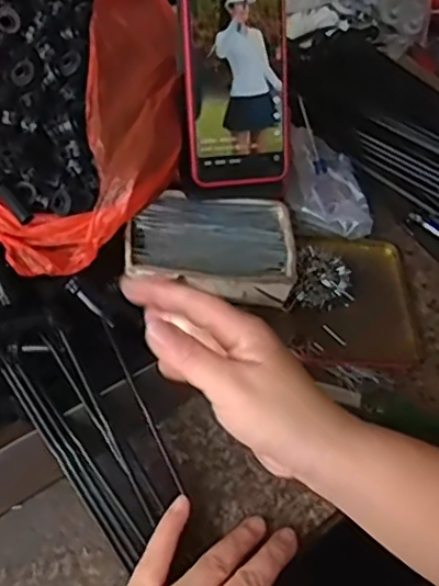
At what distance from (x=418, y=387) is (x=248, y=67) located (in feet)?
0.89

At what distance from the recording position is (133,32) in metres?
0.47

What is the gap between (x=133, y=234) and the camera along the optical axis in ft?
1.60

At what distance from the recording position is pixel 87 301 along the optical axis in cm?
45.6

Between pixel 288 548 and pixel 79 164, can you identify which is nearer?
pixel 288 548

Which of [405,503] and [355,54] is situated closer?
[405,503]

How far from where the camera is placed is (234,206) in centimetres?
52.7

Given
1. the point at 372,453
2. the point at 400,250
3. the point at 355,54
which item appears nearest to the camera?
the point at 372,453

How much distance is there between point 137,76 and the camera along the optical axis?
0.47 meters

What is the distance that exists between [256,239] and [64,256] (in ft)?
0.51

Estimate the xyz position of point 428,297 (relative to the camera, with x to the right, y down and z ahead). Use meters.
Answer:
(0.175, 0.003, 0.544)

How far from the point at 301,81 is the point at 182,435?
34.8 centimetres

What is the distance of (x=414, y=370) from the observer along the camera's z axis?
1.619 ft

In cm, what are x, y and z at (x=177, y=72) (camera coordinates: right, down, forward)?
(-3.2, -16.6, 47.5)

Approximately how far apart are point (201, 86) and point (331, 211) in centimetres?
15.6

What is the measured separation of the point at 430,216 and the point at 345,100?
0.14 meters

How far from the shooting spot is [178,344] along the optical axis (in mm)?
332

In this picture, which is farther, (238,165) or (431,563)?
(238,165)

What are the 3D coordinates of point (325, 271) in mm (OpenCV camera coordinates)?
(85, -18, 519)

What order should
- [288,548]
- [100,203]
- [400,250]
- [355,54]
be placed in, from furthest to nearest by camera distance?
[355,54]
[400,250]
[100,203]
[288,548]

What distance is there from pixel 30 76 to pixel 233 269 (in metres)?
0.20

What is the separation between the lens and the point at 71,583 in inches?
14.81

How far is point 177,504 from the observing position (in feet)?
1.26
